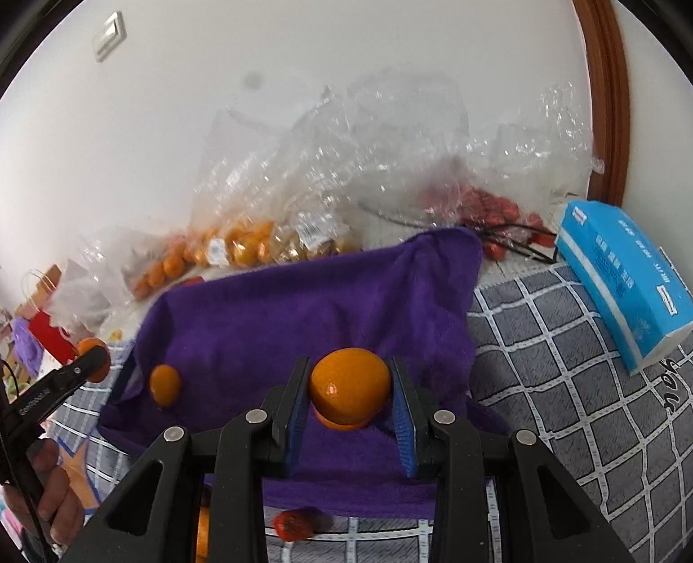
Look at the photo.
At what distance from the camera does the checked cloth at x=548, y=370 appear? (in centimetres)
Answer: 15.6
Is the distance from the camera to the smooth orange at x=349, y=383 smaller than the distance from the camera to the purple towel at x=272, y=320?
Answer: yes
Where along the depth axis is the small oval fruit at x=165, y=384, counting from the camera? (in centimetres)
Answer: 20.5
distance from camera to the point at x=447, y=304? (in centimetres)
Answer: 20.0
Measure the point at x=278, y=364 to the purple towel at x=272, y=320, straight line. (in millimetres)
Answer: 56
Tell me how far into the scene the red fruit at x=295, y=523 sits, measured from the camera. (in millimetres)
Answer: 113
